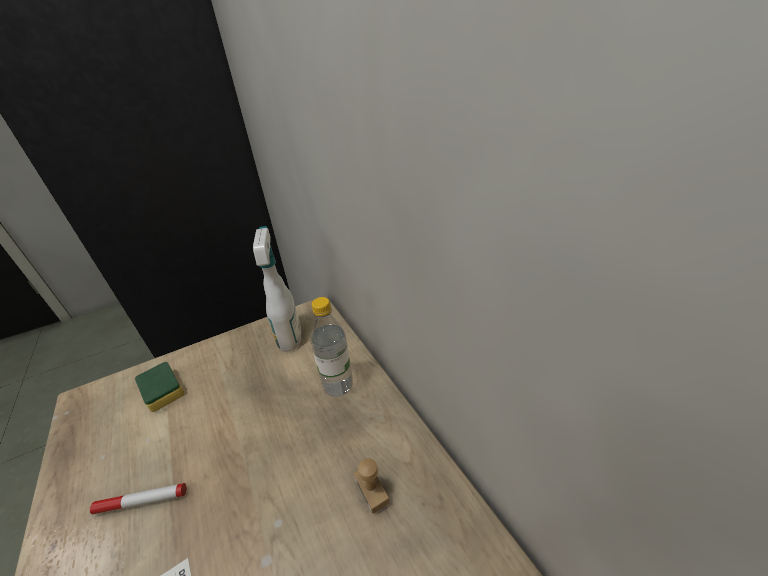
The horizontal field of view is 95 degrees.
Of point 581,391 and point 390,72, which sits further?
point 390,72

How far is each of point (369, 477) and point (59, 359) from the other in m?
2.531

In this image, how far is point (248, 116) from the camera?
1104 millimetres

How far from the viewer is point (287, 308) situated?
2.503 feet

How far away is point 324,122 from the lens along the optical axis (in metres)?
0.590

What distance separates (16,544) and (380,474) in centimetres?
169.3

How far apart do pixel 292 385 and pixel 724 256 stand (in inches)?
27.42

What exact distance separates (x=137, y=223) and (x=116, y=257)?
14.0 cm

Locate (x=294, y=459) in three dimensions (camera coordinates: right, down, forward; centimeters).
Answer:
(-15.3, 29.3, 60.3)

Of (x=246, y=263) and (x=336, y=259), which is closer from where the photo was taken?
(x=336, y=259)

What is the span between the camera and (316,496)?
1.811ft

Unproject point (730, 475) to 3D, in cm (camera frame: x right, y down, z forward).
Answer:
(21.4, 11.6, 21.9)

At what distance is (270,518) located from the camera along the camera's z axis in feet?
1.741

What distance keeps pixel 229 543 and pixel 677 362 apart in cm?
59.0

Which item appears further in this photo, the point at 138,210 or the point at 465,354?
the point at 138,210

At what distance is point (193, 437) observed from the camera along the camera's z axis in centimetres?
65.0

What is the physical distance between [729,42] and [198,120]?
1.297 metres

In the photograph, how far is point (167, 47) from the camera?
101.1cm

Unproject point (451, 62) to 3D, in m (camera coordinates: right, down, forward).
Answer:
(0.058, -0.193, 0.302)

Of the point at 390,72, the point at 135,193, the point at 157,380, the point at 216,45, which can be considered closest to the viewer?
the point at 390,72

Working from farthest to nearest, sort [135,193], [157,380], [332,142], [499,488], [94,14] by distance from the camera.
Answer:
[135,193]
[94,14]
[157,380]
[332,142]
[499,488]

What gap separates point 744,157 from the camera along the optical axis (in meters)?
0.165

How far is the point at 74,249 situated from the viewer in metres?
2.283
